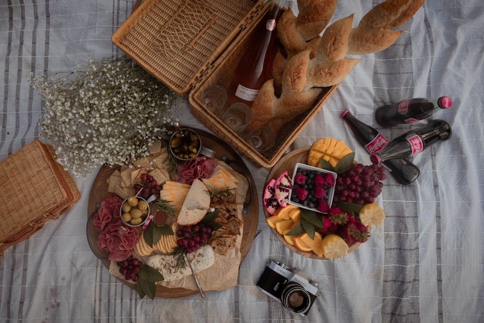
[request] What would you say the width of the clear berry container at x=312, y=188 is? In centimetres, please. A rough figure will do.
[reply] 12 centimetres
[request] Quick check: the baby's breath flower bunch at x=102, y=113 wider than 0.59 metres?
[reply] No
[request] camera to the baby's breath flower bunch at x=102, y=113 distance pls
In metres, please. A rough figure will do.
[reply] 0.73 metres
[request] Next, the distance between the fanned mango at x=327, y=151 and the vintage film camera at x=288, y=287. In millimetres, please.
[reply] 329 millimetres
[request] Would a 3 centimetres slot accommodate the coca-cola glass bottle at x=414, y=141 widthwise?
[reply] No
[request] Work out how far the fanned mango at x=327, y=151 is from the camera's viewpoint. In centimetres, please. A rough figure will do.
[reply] 77 centimetres
